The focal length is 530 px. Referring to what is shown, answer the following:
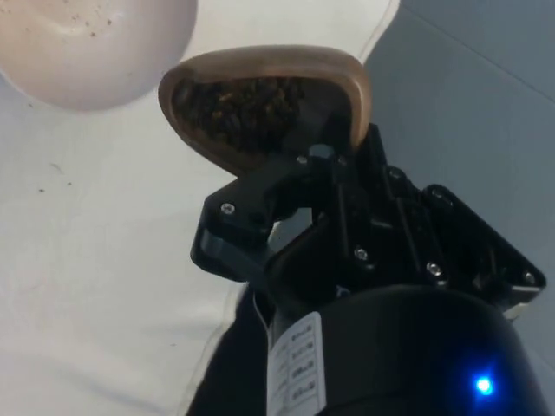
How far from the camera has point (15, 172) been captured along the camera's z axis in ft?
1.262

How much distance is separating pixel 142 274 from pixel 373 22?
33.4 centimetres

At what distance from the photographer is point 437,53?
3.149 ft

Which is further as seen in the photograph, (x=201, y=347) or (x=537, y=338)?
(x=537, y=338)

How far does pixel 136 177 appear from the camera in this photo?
0.454m

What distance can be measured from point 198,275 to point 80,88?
316 mm

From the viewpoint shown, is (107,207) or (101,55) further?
(107,207)

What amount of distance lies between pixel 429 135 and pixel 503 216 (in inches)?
7.88

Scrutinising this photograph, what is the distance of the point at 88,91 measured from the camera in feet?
1.087

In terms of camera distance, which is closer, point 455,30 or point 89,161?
point 89,161

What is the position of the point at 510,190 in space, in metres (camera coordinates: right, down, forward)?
(0.402, -0.047, 0.924)

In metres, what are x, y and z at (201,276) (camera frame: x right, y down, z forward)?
(-0.091, 0.070, 0.616)

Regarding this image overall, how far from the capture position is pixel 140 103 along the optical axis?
405 millimetres

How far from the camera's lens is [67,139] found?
39.0cm

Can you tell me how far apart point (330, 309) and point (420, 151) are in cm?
95.9

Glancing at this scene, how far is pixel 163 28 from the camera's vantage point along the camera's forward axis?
1.096 feet

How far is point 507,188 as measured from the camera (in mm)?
927
